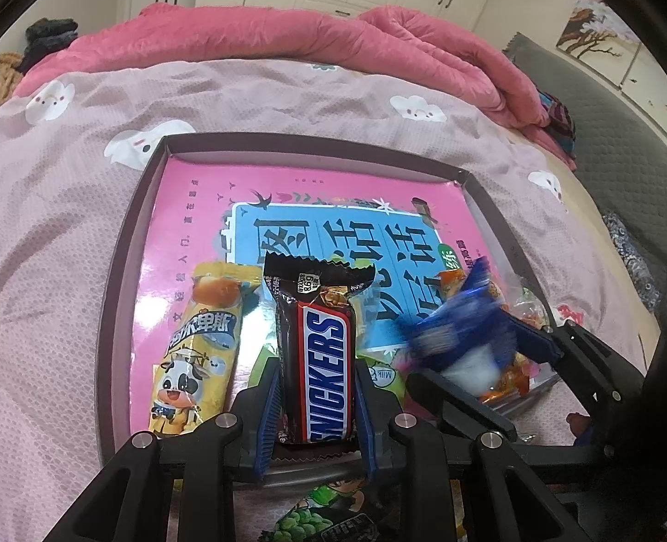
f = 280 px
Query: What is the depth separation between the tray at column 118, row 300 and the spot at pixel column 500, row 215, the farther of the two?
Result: 5.2 in
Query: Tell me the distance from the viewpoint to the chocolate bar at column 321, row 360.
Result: 3.7 in
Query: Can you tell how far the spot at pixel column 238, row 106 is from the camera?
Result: 10.3 in
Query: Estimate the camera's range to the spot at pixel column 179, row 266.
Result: 5.9 in
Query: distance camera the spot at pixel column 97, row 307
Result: 4.7 in
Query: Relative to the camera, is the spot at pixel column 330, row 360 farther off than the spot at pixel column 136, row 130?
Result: No
